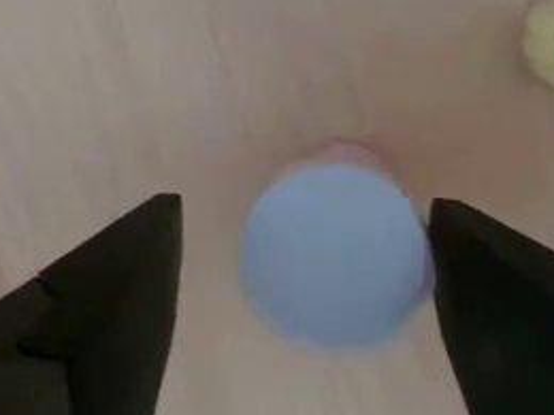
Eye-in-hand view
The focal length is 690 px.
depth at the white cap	0.10 m.
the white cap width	0.03 m.
